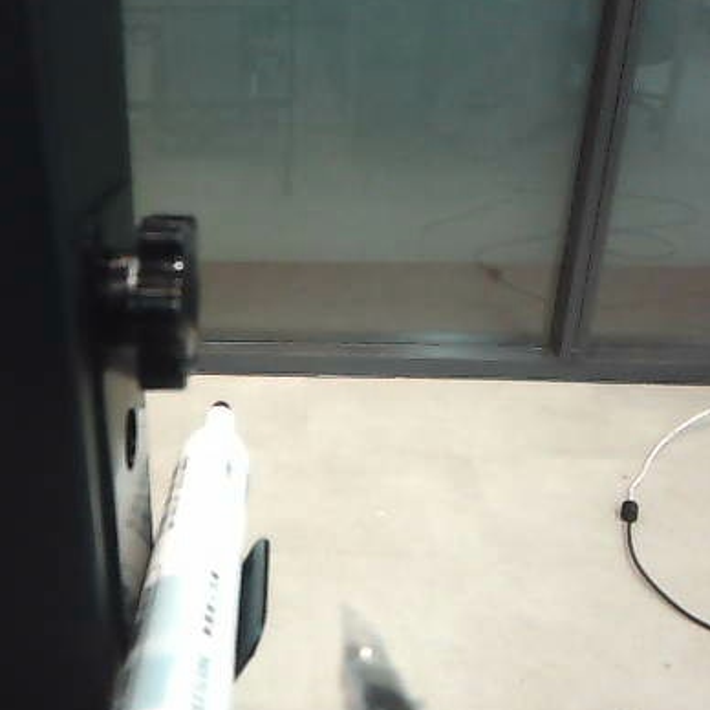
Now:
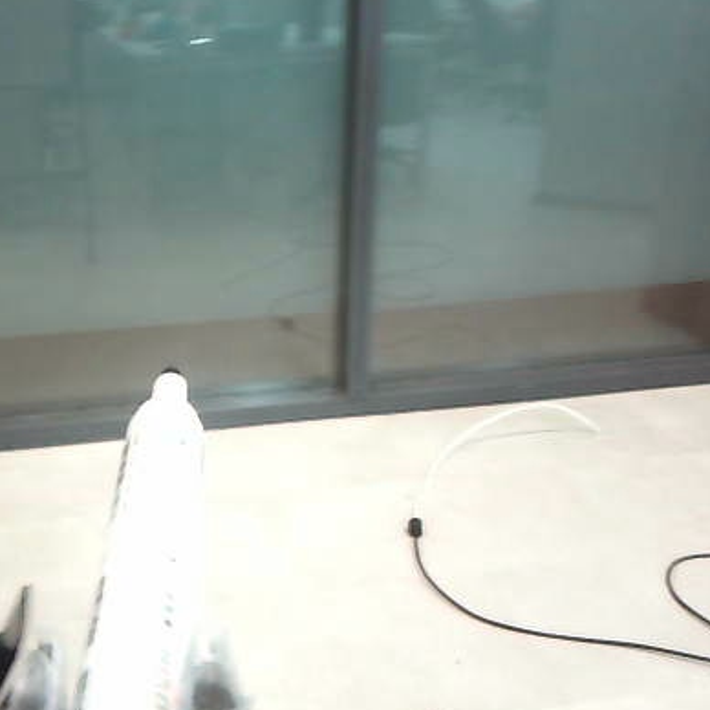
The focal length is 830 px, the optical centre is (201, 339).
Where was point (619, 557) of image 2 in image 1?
out of view
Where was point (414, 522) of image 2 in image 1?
[628, 505]
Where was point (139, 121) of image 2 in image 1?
[353, 46]
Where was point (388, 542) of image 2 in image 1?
[596, 523]
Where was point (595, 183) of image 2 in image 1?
out of view
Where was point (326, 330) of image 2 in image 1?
[541, 285]
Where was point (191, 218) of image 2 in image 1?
[399, 154]
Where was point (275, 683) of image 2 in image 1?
[453, 655]
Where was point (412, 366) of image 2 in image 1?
[639, 334]
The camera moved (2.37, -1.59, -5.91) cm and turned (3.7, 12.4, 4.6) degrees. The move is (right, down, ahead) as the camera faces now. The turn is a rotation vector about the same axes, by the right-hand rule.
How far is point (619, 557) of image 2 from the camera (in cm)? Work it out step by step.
In image 1: out of view, so can't triangulate
Estimated depth ≈ 150.5 cm
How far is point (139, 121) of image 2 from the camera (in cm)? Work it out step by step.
In image 1: (353, 46)
Lens distortion: small
Corrected for the turn = (353, 46) rotated by (-3.7, -12.4, -4.6) degrees = (150, 105)
Parallax in y = 105 - 121 = -16 px
Pixels from centre = 105 - 339 = -234 px
Depth = (focal length × move down - pixels from centre × move ahead) / parallax = (830 × (-1.59) - (-234) × (-5.91)) / (-16) = (-1319.7 - 1382.94) / (-16) = -2702.64 / (-16) = 168.9 cm
